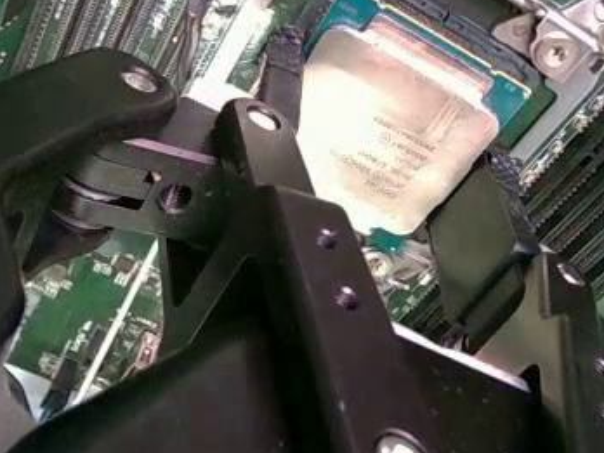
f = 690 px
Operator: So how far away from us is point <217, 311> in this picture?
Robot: Maybe 9.2 cm.
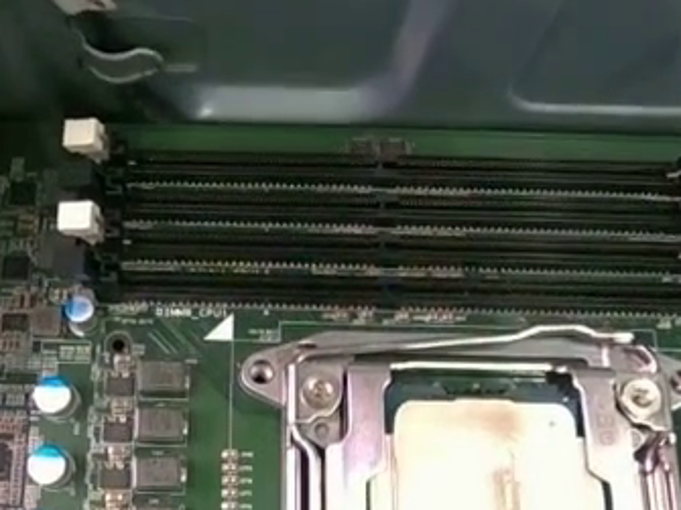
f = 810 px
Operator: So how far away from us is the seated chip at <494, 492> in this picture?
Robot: Maybe 16.8 cm.
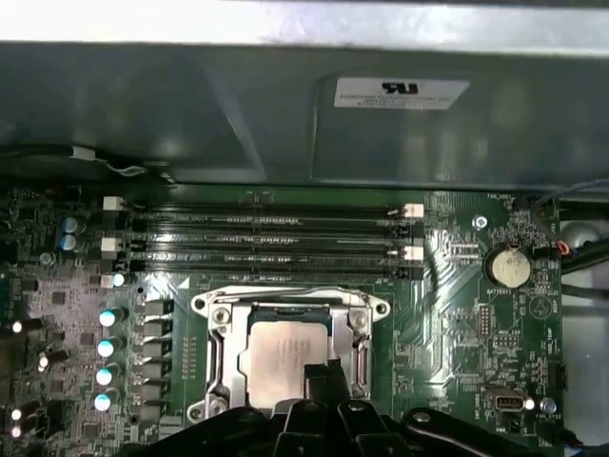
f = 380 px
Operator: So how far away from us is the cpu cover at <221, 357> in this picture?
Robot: Maybe 19.0 cm.
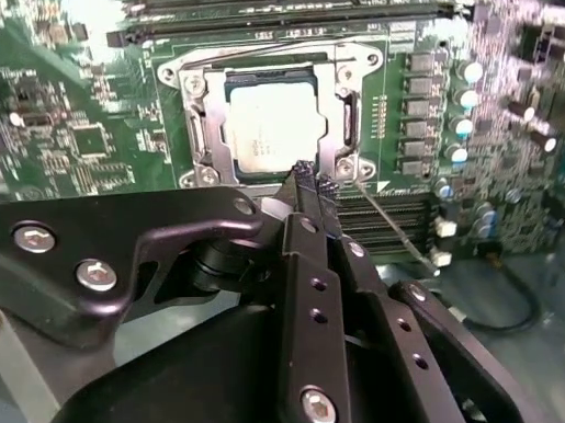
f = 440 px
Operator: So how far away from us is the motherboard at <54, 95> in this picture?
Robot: Maybe 20.4 cm.
